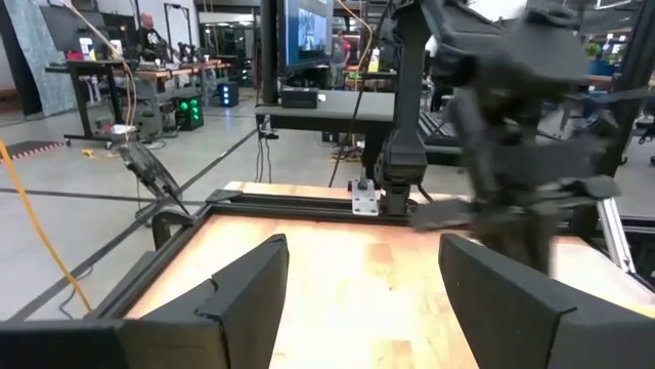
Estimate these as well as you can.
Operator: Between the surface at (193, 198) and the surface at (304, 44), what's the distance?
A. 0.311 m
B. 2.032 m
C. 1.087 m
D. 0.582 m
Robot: B
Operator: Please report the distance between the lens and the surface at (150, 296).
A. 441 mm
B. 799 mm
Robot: A
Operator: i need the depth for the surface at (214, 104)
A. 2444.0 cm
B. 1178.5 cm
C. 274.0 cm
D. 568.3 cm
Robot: D
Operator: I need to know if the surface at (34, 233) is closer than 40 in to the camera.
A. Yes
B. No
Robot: B
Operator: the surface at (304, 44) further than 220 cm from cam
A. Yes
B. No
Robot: B
